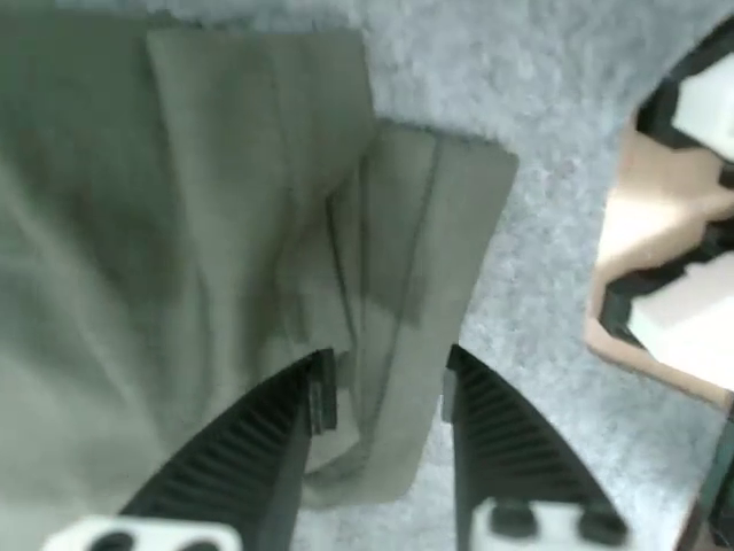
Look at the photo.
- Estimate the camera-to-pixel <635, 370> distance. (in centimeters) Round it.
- 16 cm
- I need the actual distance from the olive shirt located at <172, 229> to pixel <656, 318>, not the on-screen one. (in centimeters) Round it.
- 12 cm
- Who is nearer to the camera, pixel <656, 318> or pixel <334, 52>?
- pixel <334, 52>
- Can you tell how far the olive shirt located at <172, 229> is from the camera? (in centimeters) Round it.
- 12 cm
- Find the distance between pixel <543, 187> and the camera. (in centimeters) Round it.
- 13 cm
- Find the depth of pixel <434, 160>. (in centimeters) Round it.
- 12 cm
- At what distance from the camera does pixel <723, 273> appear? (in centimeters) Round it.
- 13 cm
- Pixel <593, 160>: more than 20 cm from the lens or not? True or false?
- false
